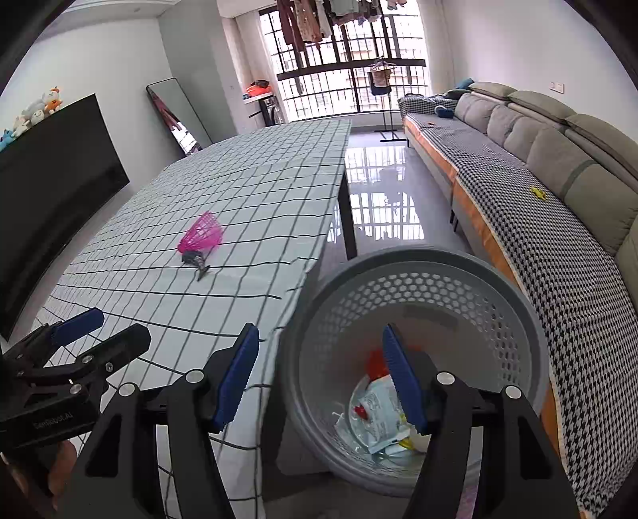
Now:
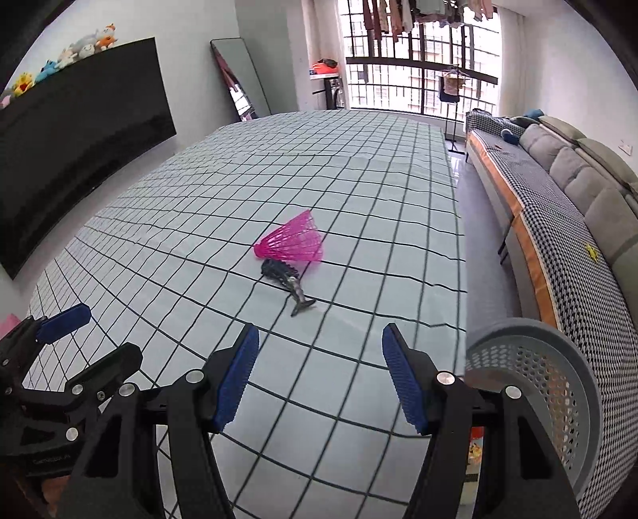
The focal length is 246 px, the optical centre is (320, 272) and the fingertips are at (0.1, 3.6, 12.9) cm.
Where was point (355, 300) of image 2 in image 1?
[238, 261]
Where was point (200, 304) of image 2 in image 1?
[146, 292]
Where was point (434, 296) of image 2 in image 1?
[296, 244]
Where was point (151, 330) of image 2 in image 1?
[116, 318]
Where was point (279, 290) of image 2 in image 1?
[192, 268]
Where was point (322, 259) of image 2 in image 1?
[221, 242]
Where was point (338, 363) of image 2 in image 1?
[223, 300]
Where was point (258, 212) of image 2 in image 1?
[185, 225]
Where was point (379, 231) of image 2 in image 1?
[264, 213]
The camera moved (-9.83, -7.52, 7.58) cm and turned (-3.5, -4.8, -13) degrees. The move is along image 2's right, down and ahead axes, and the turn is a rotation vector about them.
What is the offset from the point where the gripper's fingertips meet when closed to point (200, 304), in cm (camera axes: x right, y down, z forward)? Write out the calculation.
Same point in image 1: (146, 292)
Lens distortion: too large to triangulate
Estimated depth ≈ 22.7 cm
Right of the camera ≈ -12.1 cm
Down from the camera ≈ 3.2 cm
From the fingertips = (right, down, depth) - fingertips = (-12.1, 3.2, 22.7) - (0.1, 3.6, 12.9) = (-12.2, -0.4, 9.8) cm
Would closing now pinch that exact spot? no
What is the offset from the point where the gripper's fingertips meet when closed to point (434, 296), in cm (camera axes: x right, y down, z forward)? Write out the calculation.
Same point in image 1: (296, 244)
Lens distortion: too large to triangulate
Estimated depth ≈ 20.6 cm
Right of the camera ≈ 10.4 cm
Down from the camera ≈ 2.2 cm
From the fingertips = (right, down, depth) - fingertips = (10.4, 2.2, 20.6) - (0.1, 3.6, 12.9) = (10.3, -1.4, 7.7) cm
Would closing now pinch that exact spot? no
